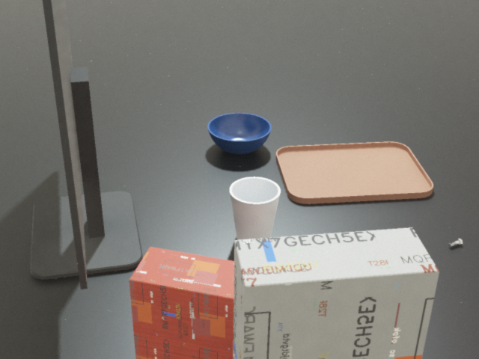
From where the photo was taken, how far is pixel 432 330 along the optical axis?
96.8 centimetres

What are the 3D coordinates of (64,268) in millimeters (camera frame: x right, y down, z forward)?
(-264, 134, 1060)

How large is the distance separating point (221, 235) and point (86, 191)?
23.2 centimetres

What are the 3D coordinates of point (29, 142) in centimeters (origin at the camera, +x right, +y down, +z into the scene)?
(-42.7, -7.5, 142.5)

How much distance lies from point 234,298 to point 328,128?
93.5cm

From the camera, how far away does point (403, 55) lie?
1876mm

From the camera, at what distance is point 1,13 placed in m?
2.141

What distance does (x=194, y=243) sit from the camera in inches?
44.69

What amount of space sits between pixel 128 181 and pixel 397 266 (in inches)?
32.20

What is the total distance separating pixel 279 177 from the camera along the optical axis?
1.318 m

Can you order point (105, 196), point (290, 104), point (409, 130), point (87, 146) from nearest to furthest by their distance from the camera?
point (87, 146) < point (105, 196) < point (409, 130) < point (290, 104)

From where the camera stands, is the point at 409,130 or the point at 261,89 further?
the point at 261,89

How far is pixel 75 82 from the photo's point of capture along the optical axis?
0.990 m

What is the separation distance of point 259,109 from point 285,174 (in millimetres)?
295

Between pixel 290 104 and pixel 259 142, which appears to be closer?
pixel 259 142

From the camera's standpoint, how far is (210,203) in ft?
4.066

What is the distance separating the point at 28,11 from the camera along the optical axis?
2.158 meters
